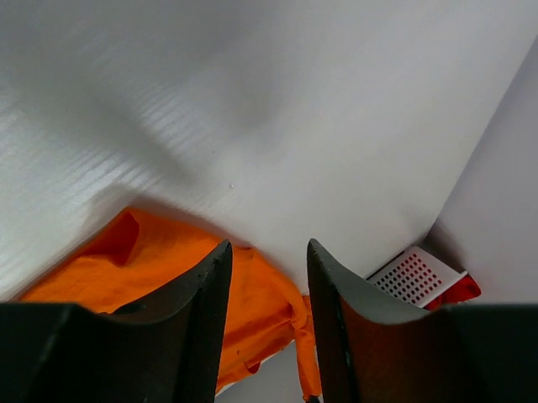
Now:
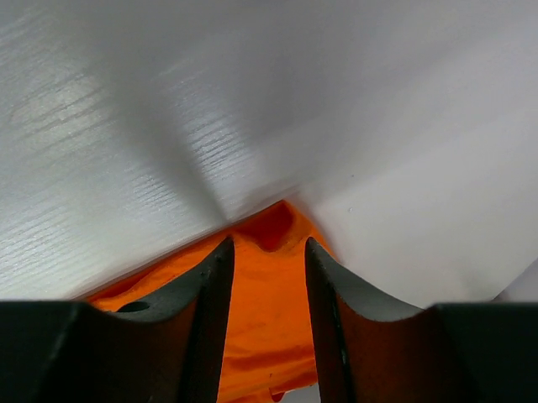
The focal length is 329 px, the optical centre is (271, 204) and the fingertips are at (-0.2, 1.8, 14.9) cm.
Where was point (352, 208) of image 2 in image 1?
[232, 183]
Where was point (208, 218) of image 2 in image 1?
[41, 249]
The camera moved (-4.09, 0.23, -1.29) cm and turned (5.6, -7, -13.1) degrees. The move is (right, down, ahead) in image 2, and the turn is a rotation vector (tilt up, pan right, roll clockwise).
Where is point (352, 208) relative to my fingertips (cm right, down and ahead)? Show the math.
In image 1: (232, 183)
Lens distortion: small
With the camera's turn undone = (232, 183) rotated by (-5.6, 7, 13.1) degrees = (274, 211)
Shift in x = 274 − 352 = -78 px
Pixels from centre = 274 − 271 = 3 px
Depth = (focal length × move right − pixels from centre × move ahead) / shift = (329 × (-4.09) − 3 × (-1.29)) / (-78) = (-1345.61 − (-3.87)) / (-78) = -1341.74 / (-78) = 17.2 cm
Right of the camera = (x − centre x) × depth / focal length = (352 − 271) × 17.2 / 329 = 4.2 cm
Down from the camera = (y − centre y) × depth / focal length = (208 − 204) × 17.2 / 329 = 0.2 cm
Offset = (right, down, depth) − fingertips = (4.2, 0.2, 17.2) − (-0.2, 1.8, 14.9) = (4.4, -1.6, 2.3) cm
Between the fingers? no
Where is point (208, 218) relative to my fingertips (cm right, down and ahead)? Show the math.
In image 1: (41, 249)
Lens distortion: small
With the camera's turn undone = (41, 249) rotated by (-5.6, 7, 13.1) degrees = (87, 231)
Shift in x = 87 − 208 = -121 px
Pixels from centre = 87 − 271 = -184 px
Depth = (focal length × move right − pixels from centre × move ahead) / shift = (329 × (-4.09) − (-184) × (-1.29)) / (-121) = (-1345.61 − 237.36) / (-121) = -1582.97 / (-121) = 13.1 cm
Right of the camera = (x − centre x) × depth / focal length = (208 − 271) × 13.1 / 329 = -2.5 cm
Down from the camera = (y − centre y) × depth / focal length = (218 − 204) × 13.1 / 329 = 0.6 cm
Offset = (right, down, depth) − fingertips = (-2.5, 0.6, 13.1) − (-0.2, 1.8, 14.9) = (-2.3, -1.2, -1.8) cm
Between the fingers? no
